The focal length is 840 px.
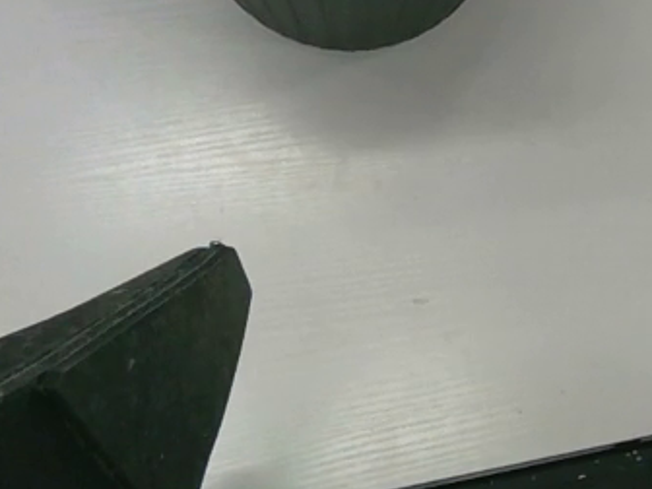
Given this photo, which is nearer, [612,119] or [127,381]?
[127,381]

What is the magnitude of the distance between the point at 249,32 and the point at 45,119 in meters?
0.127

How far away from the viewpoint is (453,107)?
1.705 feet

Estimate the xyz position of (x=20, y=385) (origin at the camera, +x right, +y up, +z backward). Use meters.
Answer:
(-0.030, -0.014, -0.094)

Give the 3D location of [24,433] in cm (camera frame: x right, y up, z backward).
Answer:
(-2.9, -1.8, -9.3)

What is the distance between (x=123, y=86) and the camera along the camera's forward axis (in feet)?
1.728

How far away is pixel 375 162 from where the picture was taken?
1.711ft

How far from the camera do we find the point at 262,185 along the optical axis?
524 mm

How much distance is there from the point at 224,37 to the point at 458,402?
0.264 metres

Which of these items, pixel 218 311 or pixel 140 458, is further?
pixel 218 311

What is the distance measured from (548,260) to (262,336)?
179 mm

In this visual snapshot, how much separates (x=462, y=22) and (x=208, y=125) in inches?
6.61

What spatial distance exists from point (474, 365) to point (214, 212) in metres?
0.182

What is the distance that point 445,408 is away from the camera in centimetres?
52.1

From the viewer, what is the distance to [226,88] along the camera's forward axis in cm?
52.5

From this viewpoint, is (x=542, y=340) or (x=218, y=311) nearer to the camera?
(x=218, y=311)

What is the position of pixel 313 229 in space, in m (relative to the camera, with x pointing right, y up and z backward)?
(-0.005, 0.009, -0.523)

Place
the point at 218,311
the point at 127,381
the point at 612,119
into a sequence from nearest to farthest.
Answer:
the point at 127,381, the point at 218,311, the point at 612,119

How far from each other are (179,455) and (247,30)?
425 mm

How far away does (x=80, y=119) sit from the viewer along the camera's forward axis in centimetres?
52.8

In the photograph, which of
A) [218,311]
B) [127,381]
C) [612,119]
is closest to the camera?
[127,381]

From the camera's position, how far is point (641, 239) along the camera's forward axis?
515 mm

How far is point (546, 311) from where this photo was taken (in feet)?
1.699
